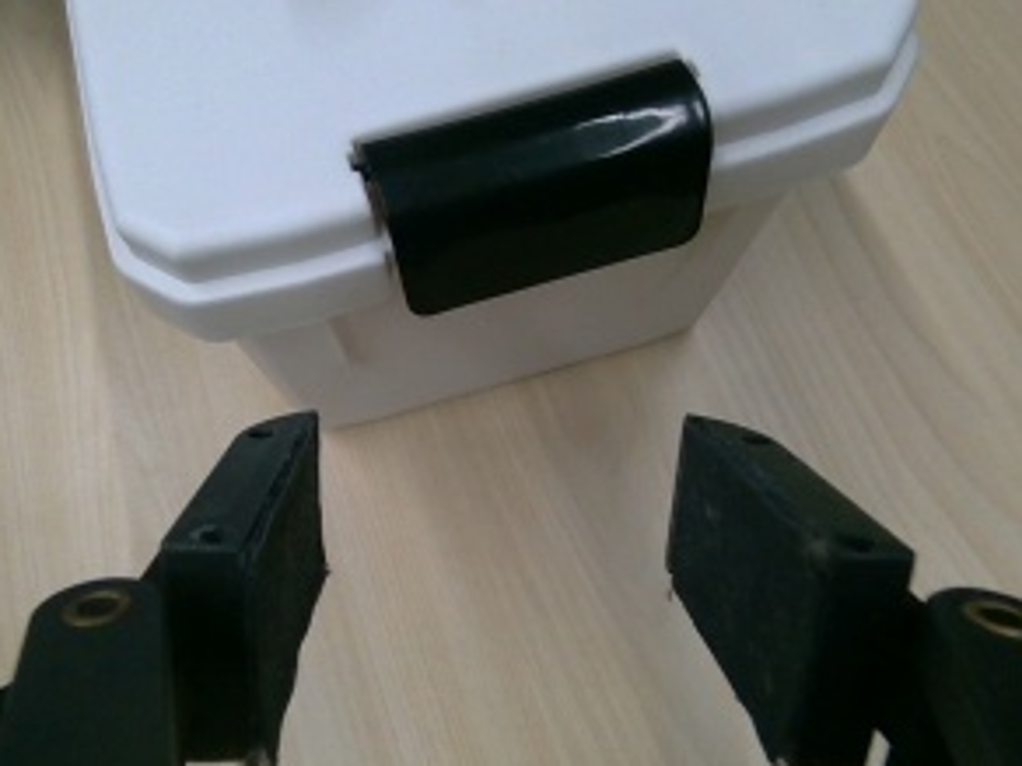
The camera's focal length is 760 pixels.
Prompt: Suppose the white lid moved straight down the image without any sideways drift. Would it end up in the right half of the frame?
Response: no

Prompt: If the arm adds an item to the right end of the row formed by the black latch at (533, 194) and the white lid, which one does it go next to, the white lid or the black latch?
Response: the black latch

